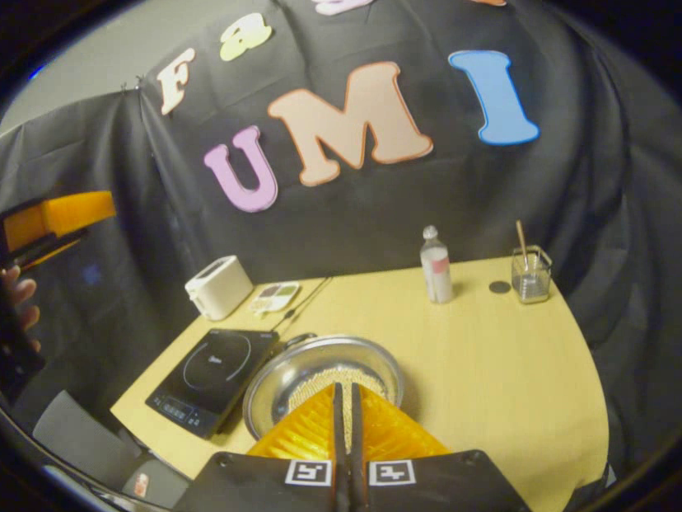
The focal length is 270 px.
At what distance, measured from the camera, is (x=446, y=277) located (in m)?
0.56

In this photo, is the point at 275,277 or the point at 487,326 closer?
the point at 487,326

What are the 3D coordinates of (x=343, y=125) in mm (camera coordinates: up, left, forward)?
(381, -6, 606)

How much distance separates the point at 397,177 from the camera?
0.64 m

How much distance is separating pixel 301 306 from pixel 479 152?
0.69m

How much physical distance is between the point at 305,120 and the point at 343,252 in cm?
45.6

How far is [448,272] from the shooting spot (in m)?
0.55

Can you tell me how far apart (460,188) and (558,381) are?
535 mm

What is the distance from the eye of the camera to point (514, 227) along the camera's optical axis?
0.60 metres

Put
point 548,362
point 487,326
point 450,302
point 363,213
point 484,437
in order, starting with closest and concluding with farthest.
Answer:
point 484,437 < point 548,362 < point 487,326 < point 450,302 < point 363,213

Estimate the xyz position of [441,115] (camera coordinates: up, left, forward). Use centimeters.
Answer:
(39.1, -23.8, 52.1)

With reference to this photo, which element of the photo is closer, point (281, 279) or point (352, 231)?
point (352, 231)

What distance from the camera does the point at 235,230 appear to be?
2.855 ft

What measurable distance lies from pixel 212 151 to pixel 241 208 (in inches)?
9.80

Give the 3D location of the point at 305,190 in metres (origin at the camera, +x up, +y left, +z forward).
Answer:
(0.213, 0.102, 0.735)

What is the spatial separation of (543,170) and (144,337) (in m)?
1.48

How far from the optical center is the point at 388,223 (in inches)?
28.21

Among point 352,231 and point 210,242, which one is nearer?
point 352,231

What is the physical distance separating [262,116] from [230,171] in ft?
0.74

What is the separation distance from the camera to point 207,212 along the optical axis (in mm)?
870

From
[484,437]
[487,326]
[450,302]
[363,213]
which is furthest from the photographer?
[363,213]

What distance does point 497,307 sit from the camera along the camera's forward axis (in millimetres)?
497

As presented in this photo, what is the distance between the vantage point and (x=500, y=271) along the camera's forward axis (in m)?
0.62
